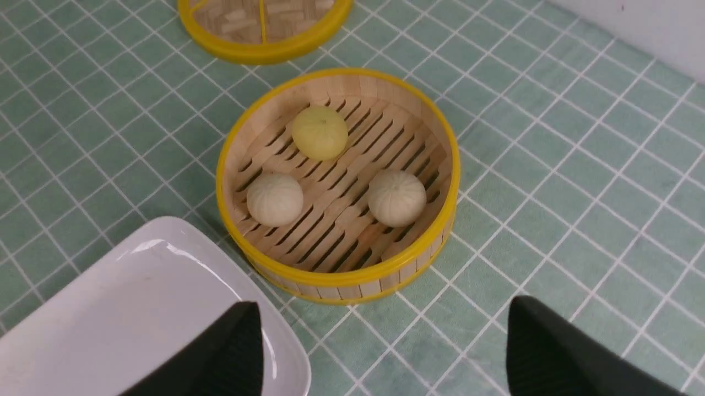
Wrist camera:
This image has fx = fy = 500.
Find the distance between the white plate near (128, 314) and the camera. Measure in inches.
18.4

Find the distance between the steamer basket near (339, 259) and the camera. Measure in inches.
18.0

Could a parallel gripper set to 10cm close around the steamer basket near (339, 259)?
No.

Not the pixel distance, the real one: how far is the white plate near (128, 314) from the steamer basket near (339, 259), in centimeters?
20.4

